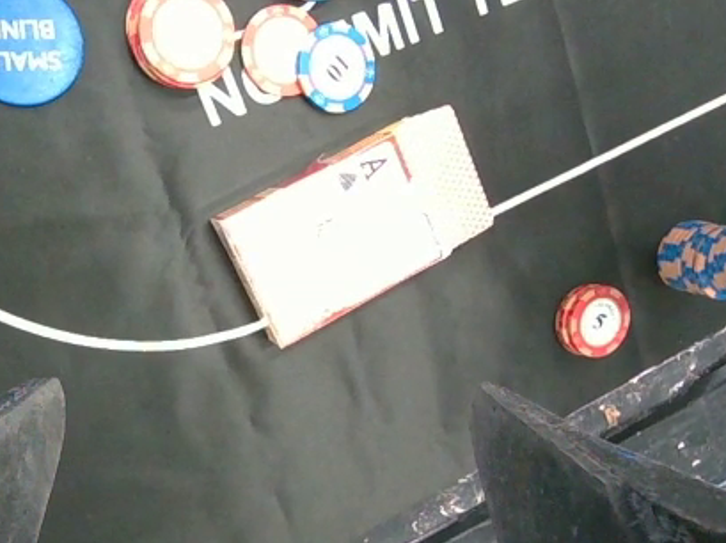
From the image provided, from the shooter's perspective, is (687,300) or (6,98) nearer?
(6,98)

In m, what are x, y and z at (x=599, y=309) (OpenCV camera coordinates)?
(0.128, 0.022, 0.400)

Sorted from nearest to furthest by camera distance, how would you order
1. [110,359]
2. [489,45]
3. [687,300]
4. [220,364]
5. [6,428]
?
1. [6,428]
2. [110,359]
3. [220,364]
4. [489,45]
5. [687,300]

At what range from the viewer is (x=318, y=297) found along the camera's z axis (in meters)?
0.318

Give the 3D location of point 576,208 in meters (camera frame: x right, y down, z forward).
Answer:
(0.114, -0.034, 0.397)

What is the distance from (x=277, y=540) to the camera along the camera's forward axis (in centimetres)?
34.9

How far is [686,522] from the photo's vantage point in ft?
0.261

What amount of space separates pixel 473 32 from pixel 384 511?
25.1 cm

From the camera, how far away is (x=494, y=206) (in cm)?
37.6

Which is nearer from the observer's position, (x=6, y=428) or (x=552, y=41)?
(x=6, y=428)

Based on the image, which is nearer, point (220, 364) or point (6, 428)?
point (6, 428)

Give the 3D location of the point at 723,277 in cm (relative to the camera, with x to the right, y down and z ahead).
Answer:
(18.9, 0.4, 39.3)

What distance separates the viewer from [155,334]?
1.020 ft

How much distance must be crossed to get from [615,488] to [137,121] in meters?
0.260

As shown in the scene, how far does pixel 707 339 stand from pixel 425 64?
25.3cm

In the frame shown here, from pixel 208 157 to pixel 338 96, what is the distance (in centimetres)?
6.7

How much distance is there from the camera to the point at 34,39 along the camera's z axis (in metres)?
0.274

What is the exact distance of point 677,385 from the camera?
1.499 feet

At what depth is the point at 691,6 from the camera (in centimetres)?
41.2

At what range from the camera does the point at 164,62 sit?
0.281m

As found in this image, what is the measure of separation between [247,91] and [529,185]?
159mm

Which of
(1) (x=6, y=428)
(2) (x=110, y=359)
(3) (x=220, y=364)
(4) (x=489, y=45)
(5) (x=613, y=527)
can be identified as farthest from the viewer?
(4) (x=489, y=45)

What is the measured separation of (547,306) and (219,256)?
0.187 m
